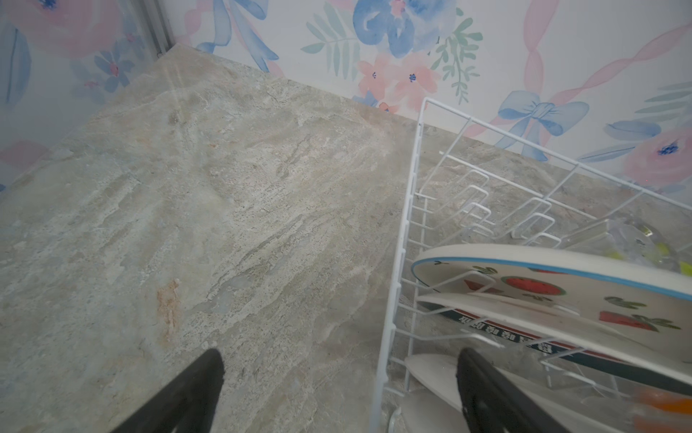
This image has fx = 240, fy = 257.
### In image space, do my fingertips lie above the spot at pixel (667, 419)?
Yes.

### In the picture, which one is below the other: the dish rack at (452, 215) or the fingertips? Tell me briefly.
In the picture, the fingertips are below the dish rack at (452, 215).

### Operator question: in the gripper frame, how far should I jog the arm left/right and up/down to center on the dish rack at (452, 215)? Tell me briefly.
Move 16.9 cm to the right and 6.3 cm down.

